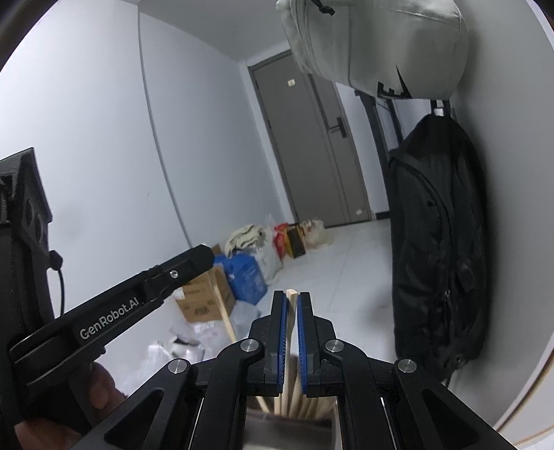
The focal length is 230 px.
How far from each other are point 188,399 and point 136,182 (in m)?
1.259

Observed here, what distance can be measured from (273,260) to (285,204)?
3.338 feet

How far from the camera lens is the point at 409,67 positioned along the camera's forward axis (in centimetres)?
17.6

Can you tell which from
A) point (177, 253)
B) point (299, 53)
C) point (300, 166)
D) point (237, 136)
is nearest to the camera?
point (299, 53)

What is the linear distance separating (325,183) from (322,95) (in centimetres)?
89.7

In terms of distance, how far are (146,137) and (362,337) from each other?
150.6cm

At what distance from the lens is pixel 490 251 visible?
214mm

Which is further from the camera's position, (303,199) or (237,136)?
(303,199)

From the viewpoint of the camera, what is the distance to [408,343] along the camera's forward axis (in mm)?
290

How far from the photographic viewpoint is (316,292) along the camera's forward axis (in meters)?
1.291

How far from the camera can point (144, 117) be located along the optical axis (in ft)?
3.695

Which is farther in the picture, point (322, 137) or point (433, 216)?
point (322, 137)

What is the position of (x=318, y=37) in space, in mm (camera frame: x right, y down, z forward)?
(41, -209, 195)

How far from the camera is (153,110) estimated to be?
46.89 inches

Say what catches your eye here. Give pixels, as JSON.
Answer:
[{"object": "round holder", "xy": [286, 441]}]

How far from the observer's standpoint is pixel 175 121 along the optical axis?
135.4 cm

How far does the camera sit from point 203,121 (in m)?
1.611

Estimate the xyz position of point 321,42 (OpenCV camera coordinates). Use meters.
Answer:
(0.045, -0.206, 0.200)
